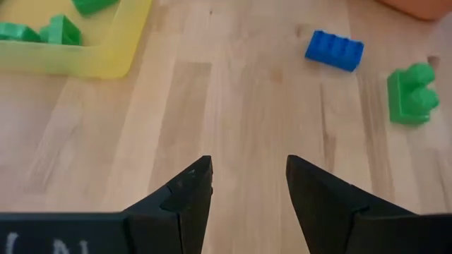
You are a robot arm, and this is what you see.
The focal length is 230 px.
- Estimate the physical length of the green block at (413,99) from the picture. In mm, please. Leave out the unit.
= 64
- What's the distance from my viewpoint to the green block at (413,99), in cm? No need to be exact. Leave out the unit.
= 24
